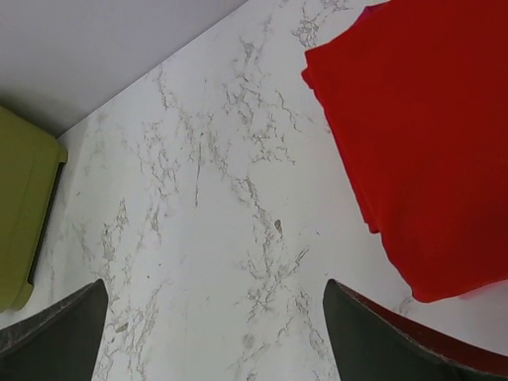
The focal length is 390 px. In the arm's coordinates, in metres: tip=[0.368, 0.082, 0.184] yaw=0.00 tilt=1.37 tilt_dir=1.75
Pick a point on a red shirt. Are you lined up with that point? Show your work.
Red shirt: at (450, 139)
Where the gripper would land if lowered straight down: (378, 347)
Error right in the picture: about 0.083 m
Error up in the picture: about 0.087 m
Picture right, in the arm's axes = (cos(yaw), sin(yaw)) = (cos(0.00), sin(0.00)) = (1.000, 0.000)
Picture up, in the arm's axes = (-sin(yaw), cos(yaw)) = (0.000, 1.000)
Move = error right * picture right + error up * picture up = 0.083 * (1.000, 0.000) + 0.087 * (0.000, 1.000) = (0.083, 0.087) m
Target = tip + move = (0.368, 0.082) + (0.083, 0.087) = (0.451, 0.169) m
Length of the move = sqrt(0.083^2 + 0.087^2) = 0.120 m
Lined up (within 0.02 m)? 0.120 >= 0.02, so no
